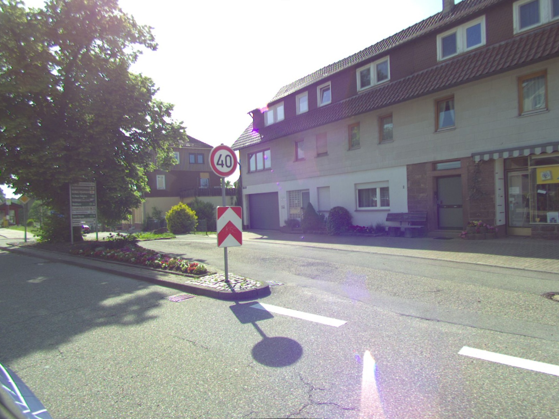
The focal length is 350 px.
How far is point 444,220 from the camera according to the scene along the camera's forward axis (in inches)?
531

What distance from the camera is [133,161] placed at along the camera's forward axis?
15.8 meters

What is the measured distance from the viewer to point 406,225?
14447mm

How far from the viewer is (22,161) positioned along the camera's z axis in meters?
15.4

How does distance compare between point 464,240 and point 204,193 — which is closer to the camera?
point 464,240

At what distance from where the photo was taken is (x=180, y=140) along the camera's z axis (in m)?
16.3

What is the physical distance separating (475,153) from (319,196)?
8157 millimetres

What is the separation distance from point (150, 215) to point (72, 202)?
98.9ft

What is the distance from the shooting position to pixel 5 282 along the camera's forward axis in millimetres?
8538

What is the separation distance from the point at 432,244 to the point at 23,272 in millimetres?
12566

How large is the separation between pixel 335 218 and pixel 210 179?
114 ft

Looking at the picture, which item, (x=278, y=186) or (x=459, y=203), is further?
(x=278, y=186)

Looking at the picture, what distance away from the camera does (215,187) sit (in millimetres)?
49114

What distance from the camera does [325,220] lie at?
18232 millimetres

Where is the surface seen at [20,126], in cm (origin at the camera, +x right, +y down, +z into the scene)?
(-993, -310, 1361)

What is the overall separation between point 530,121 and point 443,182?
3398 mm

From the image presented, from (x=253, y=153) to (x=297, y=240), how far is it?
30.2 feet

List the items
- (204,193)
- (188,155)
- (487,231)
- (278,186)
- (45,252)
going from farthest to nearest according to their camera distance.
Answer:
(188,155)
(204,193)
(278,186)
(45,252)
(487,231)

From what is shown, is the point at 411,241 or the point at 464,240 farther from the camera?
the point at 411,241

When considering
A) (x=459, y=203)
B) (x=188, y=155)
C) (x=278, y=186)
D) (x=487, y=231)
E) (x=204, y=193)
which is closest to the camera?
(x=487, y=231)

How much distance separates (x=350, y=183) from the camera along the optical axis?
1676 cm

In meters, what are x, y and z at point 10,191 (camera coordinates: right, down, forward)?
(-13.75, -0.89, 18.17)

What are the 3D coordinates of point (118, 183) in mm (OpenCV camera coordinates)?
(-7715, -1226, 16960)
